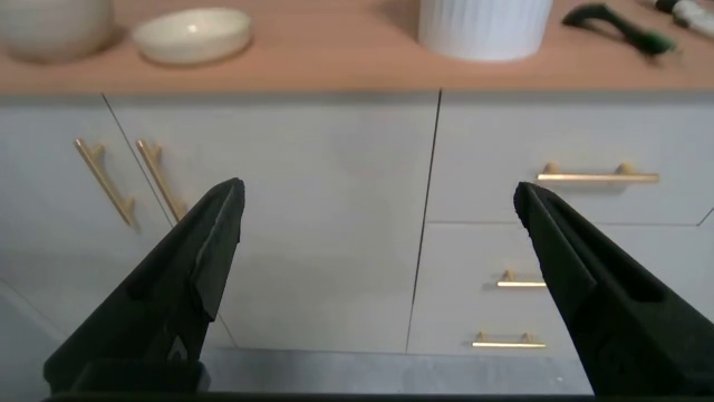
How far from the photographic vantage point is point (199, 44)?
0.37m

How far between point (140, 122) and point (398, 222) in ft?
1.17

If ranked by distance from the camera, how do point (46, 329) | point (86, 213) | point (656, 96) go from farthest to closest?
1. point (46, 329)
2. point (86, 213)
3. point (656, 96)

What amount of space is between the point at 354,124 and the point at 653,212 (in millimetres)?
440

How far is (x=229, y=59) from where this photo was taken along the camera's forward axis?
39.2cm

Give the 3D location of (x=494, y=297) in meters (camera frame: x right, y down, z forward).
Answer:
(0.259, 0.180, 0.676)

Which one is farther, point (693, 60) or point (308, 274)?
point (308, 274)

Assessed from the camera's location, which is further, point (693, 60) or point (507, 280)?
point (507, 280)

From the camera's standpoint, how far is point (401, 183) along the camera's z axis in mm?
479

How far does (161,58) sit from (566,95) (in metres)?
0.43

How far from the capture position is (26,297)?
2.530 feet

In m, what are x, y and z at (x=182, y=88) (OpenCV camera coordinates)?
(-0.180, -0.117, 0.378)

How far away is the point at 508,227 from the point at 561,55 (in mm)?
245

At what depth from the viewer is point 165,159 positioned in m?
0.47

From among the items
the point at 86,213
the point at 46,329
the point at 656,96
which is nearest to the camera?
the point at 656,96

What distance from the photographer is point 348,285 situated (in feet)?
2.19

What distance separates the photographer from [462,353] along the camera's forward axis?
86.4 cm

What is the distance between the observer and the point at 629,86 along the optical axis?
365 millimetres

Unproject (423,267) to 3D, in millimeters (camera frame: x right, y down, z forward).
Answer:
(114, 112, 614)

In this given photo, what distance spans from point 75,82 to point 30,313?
0.68m

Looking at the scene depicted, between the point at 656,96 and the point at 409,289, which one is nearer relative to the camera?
the point at 656,96

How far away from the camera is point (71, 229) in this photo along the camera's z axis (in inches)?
23.04

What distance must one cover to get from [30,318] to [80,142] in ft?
1.96
